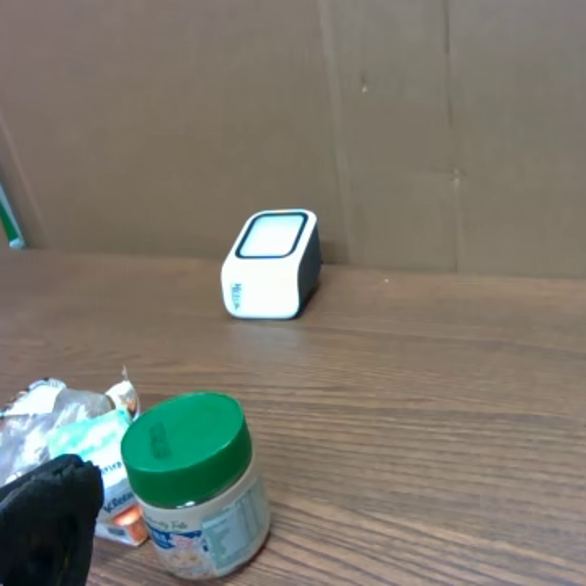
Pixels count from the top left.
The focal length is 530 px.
Operator: What is the depth gap between the gripper fingertips and the jar at pixel 188,456, along the approach direction only?
A. 103.4 cm
B. 52.3 cm
C. 13.3 cm
D. 26.4 cm
Robot: C
Operator: Need to know: does aligning with the jar at pixel 188,456 require a leftward move of the jaws?
A. No
B. Yes
Robot: B
